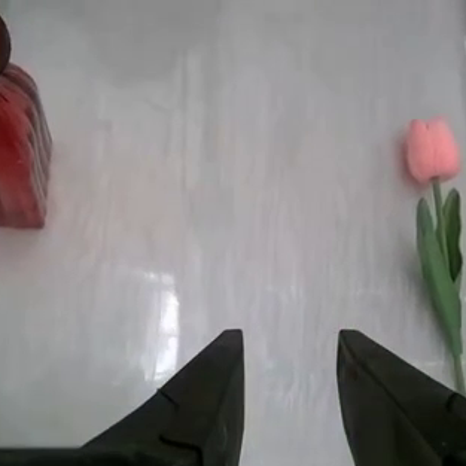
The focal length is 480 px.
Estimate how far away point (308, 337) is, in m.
0.287
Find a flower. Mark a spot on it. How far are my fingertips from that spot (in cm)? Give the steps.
Where the fingertips would meet: pixel (292, 354), depth ≈ 10.9 cm
Flower: pixel (433, 157), depth ≈ 31.9 cm
Forward = object depth - fingertip depth = 31.9 - 10.9 = 21.0 cm
Right of the fingertips ≈ 11.4 cm
Down from the fingertips ≈ -9.5 cm
Straight-line distance = sqrt(forward^2 + right^2 + down^2) = sqrt(21.0^2 + 11.4^2 + (-9.5)^2) = 25.7 cm
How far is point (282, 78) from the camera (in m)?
0.321
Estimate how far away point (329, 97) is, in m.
0.331
